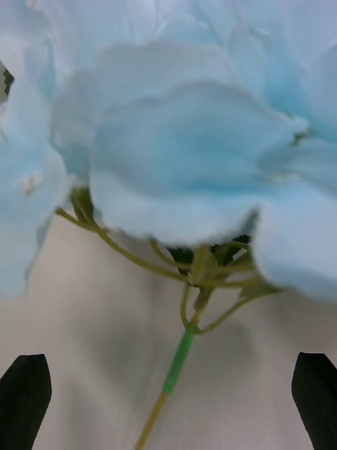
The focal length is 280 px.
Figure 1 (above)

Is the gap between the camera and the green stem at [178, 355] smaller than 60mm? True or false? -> False
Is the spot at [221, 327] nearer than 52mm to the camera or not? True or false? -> False
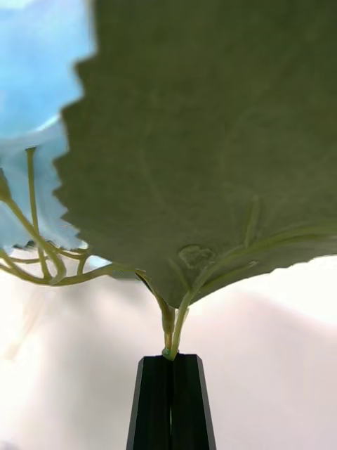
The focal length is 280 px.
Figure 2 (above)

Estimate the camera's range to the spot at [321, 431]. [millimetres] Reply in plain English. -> The range from the camera to the spot at [321, 431] is 226mm.
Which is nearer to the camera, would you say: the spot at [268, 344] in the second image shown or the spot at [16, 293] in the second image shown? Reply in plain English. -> In the depth comparison of the spot at [268, 344] in the second image shown and the spot at [16, 293] in the second image shown, the closer one is the spot at [268, 344] in the second image shown.
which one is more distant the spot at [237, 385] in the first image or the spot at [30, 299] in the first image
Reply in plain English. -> Of the spot at [237, 385] in the first image and the spot at [30, 299] in the first image, the one farther from the camera is the spot at [30, 299] in the first image.
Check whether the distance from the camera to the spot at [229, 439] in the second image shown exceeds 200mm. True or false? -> True
